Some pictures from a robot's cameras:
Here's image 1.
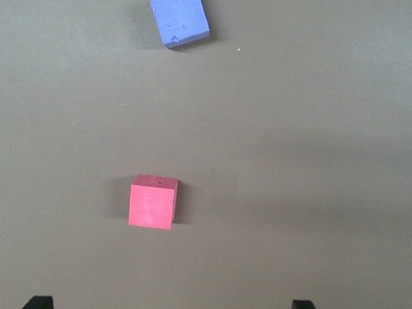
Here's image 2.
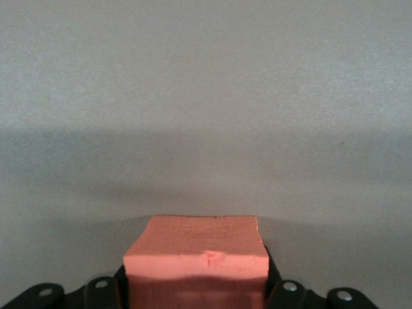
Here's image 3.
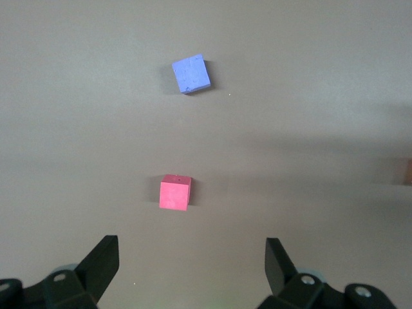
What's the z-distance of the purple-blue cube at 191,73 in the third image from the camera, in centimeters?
48.3

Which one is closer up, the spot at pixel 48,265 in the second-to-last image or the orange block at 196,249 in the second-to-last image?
orange block at 196,249 in the second-to-last image

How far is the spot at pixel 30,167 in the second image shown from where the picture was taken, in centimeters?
17.1

